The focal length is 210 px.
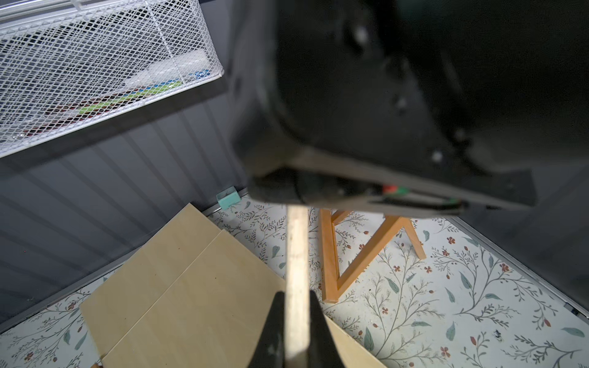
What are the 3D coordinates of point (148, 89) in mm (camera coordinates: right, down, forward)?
(-222, -135, 314)

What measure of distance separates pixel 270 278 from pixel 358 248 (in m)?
0.213

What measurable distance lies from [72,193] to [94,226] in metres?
0.097

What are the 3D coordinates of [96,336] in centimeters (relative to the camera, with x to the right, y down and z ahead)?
(-38.4, 27.8, 40.0)

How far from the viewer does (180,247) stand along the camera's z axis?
0.487 metres

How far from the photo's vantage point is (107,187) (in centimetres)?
45.6

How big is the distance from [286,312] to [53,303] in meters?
0.749

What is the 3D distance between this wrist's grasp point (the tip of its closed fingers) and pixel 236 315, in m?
0.350

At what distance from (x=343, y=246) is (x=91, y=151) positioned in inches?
21.92

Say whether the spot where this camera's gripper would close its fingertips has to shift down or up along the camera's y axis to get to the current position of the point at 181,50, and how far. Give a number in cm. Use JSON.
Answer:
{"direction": "up", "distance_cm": 23.3}

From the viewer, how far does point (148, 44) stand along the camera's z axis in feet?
1.007

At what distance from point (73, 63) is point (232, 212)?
0.405m

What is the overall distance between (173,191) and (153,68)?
313mm

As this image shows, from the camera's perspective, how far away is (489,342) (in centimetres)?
34.9

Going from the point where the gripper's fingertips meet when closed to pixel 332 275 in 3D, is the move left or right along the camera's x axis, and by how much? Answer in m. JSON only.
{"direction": "right", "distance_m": 0.074}

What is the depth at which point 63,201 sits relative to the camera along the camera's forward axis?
42.7 cm

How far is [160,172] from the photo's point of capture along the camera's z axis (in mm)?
501

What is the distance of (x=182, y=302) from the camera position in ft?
1.337

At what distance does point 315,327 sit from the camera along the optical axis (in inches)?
2.79

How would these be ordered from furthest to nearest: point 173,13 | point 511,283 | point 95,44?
point 511,283
point 95,44
point 173,13

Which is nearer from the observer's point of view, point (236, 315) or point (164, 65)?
point (164, 65)

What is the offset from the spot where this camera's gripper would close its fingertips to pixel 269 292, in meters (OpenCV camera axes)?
(-0.047, 0.144, 0.299)

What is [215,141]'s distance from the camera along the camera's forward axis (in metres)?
0.532

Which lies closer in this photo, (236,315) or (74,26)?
(74,26)

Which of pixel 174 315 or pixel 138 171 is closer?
pixel 174 315

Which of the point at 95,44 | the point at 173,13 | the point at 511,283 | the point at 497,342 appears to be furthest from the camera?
the point at 511,283

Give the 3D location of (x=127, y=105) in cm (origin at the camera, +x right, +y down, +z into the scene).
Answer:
(-23.6, -10.3, 29.2)
